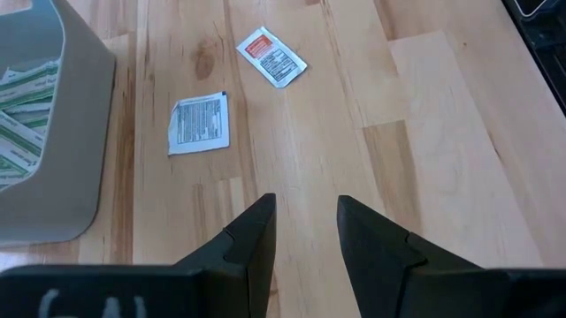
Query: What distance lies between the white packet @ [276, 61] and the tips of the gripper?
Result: Roughly 16.9 centimeters.
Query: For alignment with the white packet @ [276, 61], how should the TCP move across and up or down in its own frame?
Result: Left by 1.8 centimeters, then up by 5.2 centimeters.
